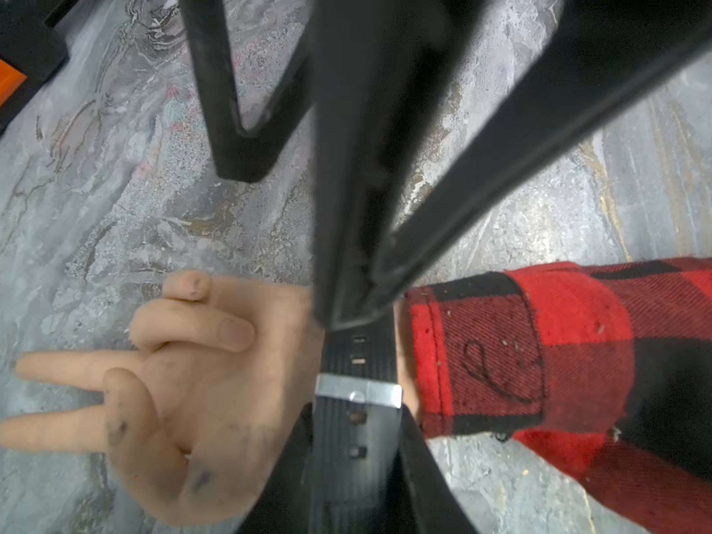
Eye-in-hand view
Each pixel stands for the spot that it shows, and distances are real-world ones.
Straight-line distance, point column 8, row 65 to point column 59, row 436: 244 millimeters.
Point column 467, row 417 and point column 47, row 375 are 201 millimeters apart.
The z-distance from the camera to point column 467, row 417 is 99 millimeters.
